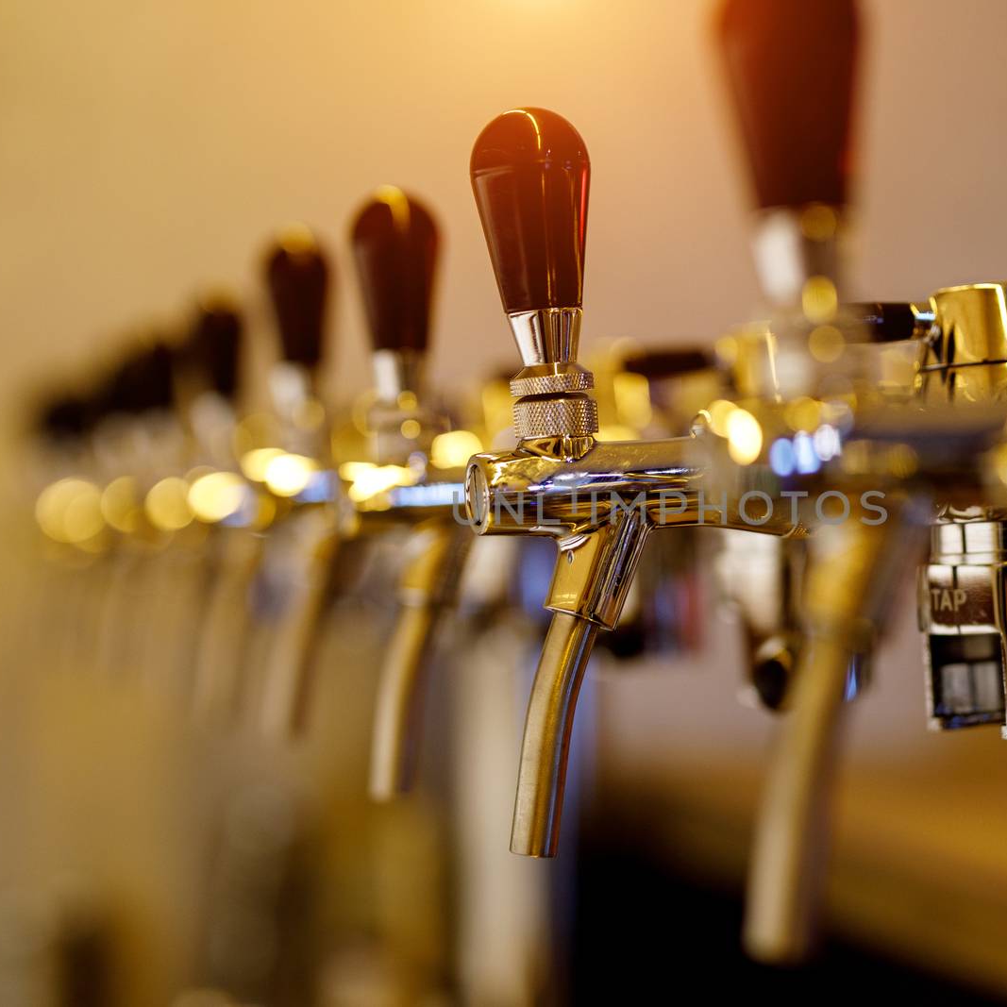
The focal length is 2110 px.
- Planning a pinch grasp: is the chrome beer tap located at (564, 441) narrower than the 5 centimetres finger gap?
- no
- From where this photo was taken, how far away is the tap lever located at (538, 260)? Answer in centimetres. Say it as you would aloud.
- sixty-six centimetres
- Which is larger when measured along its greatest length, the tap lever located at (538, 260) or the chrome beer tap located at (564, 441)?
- the chrome beer tap
